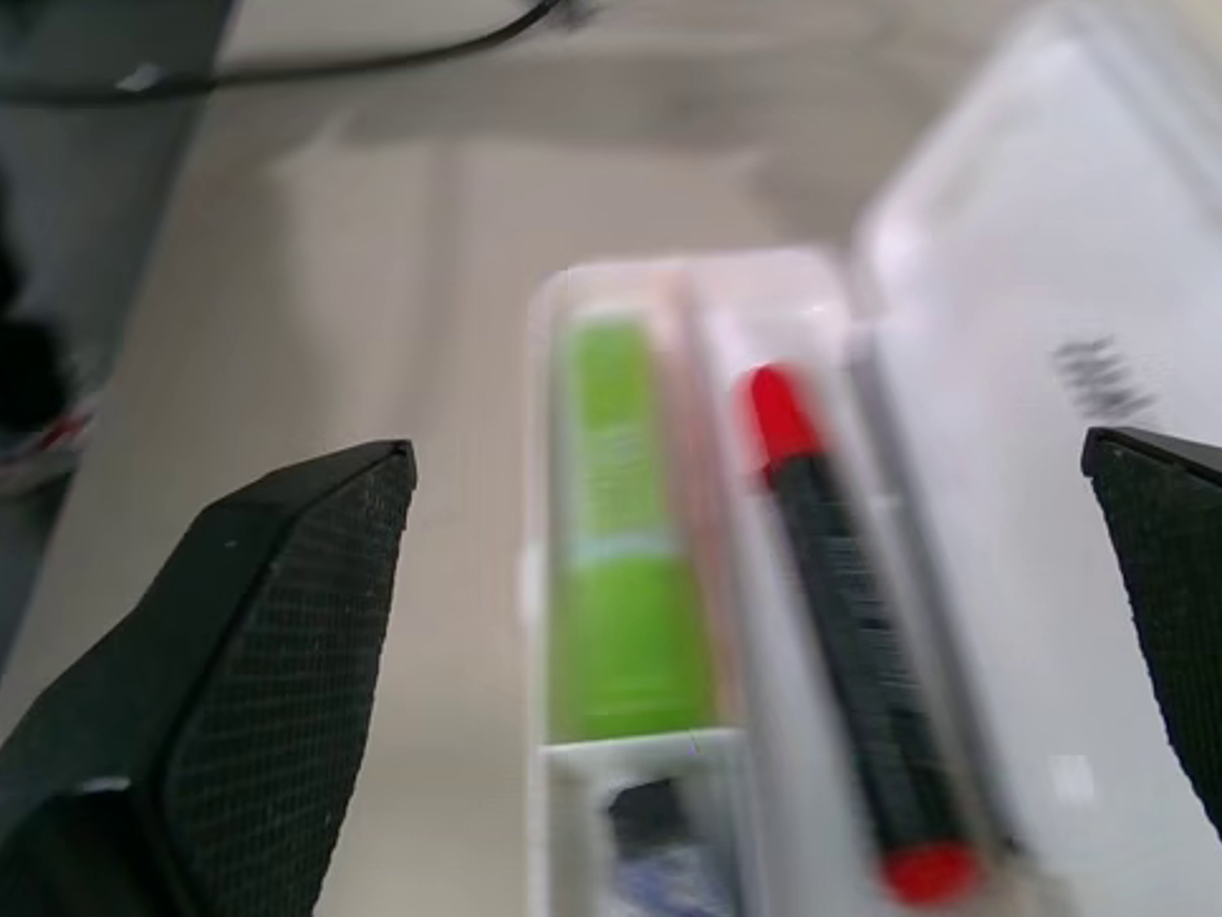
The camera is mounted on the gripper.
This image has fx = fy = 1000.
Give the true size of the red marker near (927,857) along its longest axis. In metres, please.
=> around 0.12 metres
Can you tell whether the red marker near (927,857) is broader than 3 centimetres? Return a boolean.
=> false
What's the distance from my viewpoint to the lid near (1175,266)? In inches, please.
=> around 7 inches
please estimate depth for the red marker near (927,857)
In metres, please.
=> around 0.17 metres
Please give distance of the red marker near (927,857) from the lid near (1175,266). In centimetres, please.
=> around 11 centimetres
